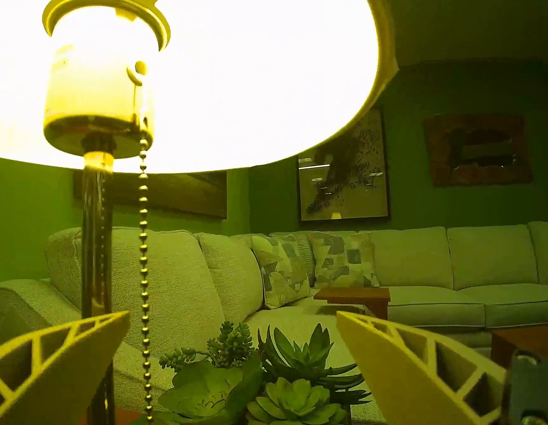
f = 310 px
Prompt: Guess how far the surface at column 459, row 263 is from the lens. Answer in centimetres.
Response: 230.9 cm.

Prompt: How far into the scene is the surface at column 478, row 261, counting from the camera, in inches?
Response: That's 89.6 in.

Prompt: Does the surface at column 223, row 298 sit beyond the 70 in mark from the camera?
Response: nope

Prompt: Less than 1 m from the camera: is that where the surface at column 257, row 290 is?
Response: nope

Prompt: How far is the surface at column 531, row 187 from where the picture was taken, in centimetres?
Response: Maybe 250.7 cm.

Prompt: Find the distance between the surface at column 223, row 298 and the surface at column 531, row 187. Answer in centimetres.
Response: Just about 278.4 cm.

